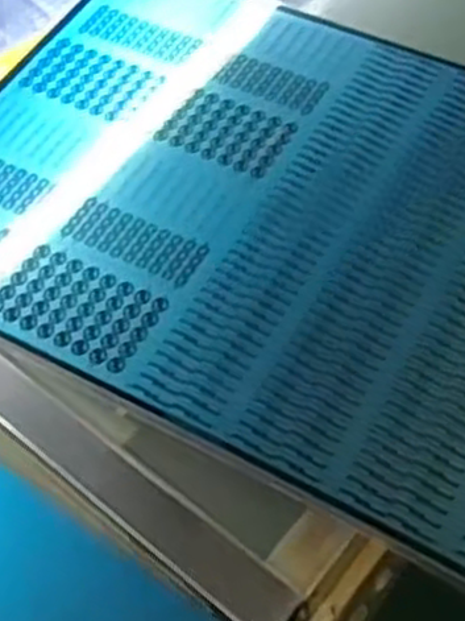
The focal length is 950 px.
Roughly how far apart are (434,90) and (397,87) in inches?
1.08

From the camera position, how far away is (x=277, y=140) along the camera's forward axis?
0.67 m

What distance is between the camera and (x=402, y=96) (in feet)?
2.25

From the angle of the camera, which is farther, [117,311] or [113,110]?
[113,110]

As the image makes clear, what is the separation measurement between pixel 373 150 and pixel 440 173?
5.1cm

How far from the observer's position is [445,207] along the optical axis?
2.049 ft

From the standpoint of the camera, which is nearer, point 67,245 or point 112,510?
point 112,510

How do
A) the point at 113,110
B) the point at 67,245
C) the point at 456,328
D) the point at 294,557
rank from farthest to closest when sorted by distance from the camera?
the point at 113,110 → the point at 67,245 → the point at 456,328 → the point at 294,557

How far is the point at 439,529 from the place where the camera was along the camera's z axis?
20.15 inches

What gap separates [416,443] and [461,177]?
20.0cm

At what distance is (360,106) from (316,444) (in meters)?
0.27

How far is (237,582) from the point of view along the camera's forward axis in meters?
0.51

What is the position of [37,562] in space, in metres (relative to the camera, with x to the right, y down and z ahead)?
(-0.105, 0.136, 0.541)

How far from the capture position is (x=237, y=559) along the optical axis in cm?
51.2

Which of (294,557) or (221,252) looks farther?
(221,252)

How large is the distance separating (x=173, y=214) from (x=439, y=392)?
213 millimetres

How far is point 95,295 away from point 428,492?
0.24 m

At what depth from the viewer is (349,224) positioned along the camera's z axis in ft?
2.04

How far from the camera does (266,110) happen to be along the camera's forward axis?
2.242 ft

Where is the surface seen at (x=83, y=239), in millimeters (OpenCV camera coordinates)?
(-99, -48, 635)

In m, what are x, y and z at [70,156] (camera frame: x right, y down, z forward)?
(-0.116, -0.111, 0.680)

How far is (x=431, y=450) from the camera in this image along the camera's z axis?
21.04 inches

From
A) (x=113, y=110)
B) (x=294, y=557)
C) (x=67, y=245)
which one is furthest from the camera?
(x=113, y=110)
